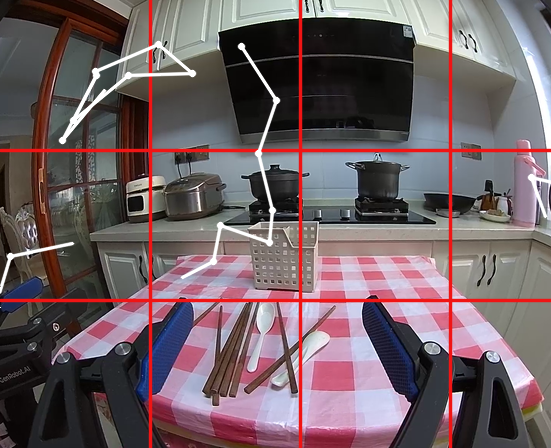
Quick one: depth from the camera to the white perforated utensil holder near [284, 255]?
Approximately 20.1 in.
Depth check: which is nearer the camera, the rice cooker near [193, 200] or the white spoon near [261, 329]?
The white spoon.
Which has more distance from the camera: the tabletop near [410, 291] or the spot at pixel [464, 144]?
The spot at pixel [464, 144].
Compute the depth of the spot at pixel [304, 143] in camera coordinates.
Approximately 49.9 in.
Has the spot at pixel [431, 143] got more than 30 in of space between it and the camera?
Yes.
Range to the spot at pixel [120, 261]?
Approximately 37.6 in.
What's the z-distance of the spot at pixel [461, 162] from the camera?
Approximately 42.7 in.
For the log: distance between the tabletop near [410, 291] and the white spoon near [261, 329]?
Approximately 13.7 in.
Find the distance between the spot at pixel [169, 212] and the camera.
Approximately 42.2 in.
